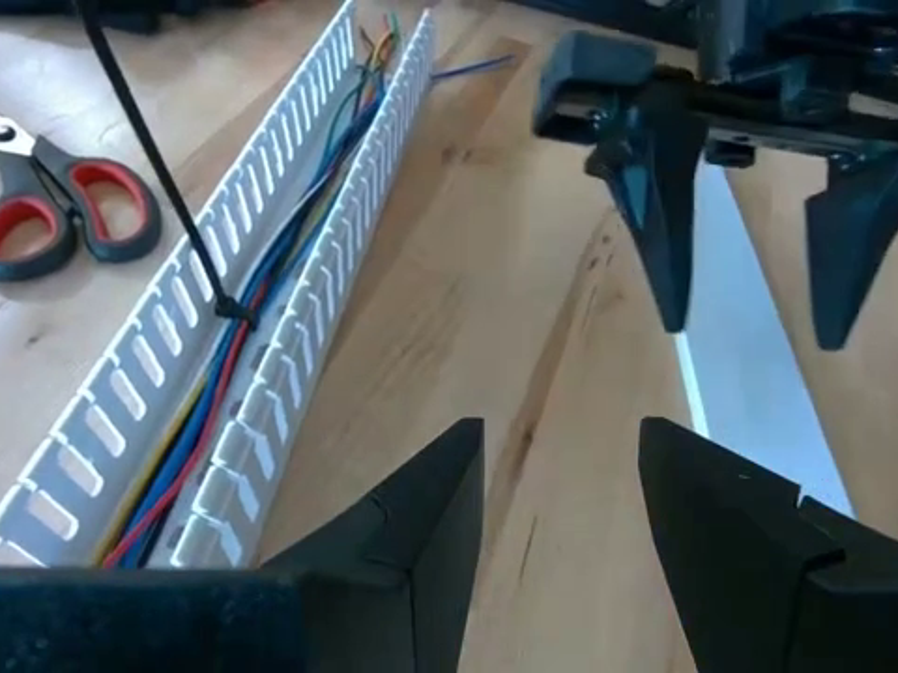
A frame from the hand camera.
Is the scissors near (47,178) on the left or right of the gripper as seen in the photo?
left
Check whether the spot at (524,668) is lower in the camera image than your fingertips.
yes
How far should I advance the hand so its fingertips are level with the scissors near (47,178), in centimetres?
19.8 cm
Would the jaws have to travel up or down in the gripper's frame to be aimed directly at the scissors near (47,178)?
up
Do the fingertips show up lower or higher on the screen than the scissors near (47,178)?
lower
